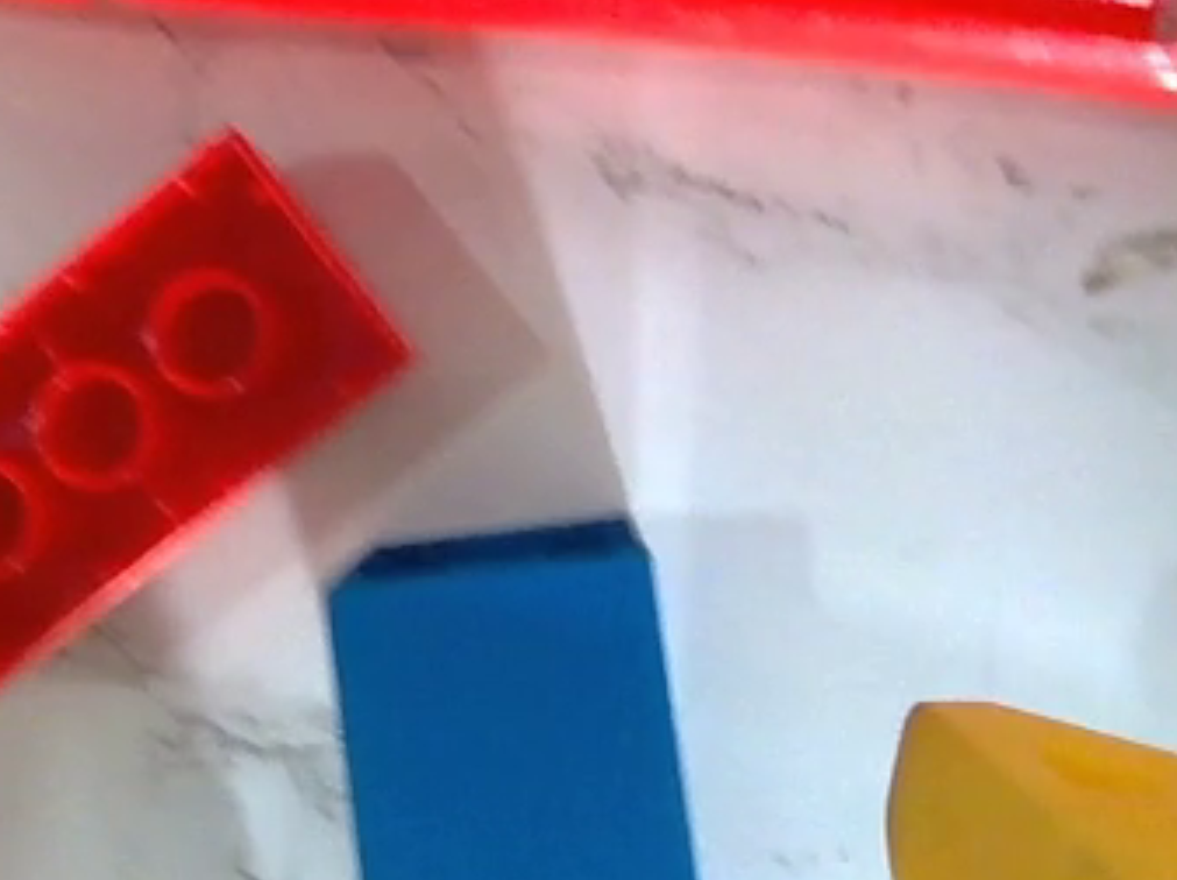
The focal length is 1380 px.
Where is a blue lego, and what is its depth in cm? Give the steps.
Position in the image: (508, 714)
Endpoints: (355, 797), (674, 757)
Size in the image = √((674 - 355)² + (797 - 757)²) = 321 px
Actual size ≈ 3.0 cm
Depth = focal length × actual size / size in the image = 1380 × 3.0 / 321 = 12.9 cm
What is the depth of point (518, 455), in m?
0.162
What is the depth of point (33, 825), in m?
0.165
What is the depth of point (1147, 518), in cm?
15.3
